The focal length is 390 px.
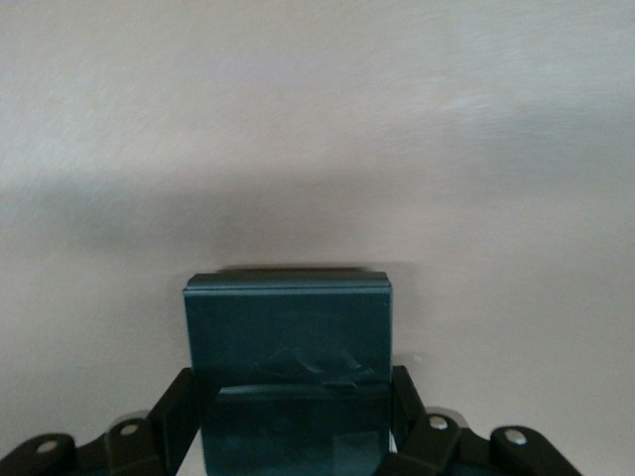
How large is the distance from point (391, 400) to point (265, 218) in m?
0.080

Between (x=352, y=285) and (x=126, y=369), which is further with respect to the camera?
(x=126, y=369)

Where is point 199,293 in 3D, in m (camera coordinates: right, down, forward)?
(-0.040, 0.018, 0.128)

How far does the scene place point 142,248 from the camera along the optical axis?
149mm

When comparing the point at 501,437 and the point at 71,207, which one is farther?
the point at 71,207

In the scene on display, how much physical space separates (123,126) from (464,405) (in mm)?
175

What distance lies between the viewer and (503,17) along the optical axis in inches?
4.99

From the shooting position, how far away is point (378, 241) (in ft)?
0.479

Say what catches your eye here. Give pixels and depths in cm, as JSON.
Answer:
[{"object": "phone", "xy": [289, 358], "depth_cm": 12.9}]

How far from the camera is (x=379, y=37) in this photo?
0.424 feet

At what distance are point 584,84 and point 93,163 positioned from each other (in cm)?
17.8

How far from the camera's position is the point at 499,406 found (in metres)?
0.162

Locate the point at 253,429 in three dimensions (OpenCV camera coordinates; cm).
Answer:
(-2.3, 6.7, 13.5)

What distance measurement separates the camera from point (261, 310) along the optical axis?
127 mm

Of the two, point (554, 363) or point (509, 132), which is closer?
point (509, 132)

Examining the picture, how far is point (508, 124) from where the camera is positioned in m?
0.135

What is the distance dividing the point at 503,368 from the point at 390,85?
12.1 cm

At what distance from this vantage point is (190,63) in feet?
0.435
